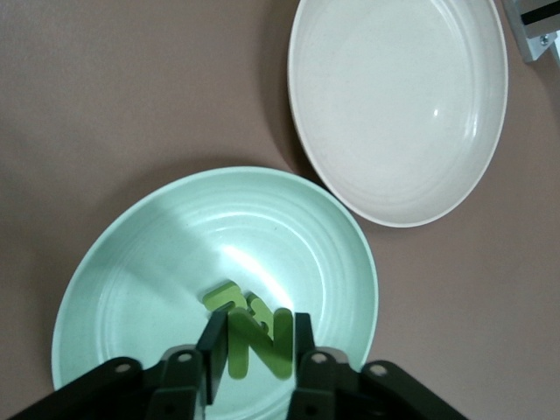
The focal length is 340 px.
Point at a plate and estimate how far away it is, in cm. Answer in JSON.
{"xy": [259, 227], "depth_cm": 22.0}
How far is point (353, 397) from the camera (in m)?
0.106
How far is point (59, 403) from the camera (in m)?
0.092
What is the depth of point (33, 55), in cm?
16.5
